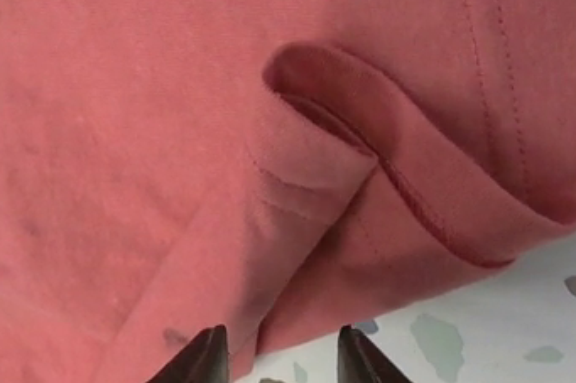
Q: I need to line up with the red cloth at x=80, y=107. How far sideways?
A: left by 5.6 cm
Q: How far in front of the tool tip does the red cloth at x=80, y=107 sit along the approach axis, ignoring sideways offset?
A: approx. 6.8 cm
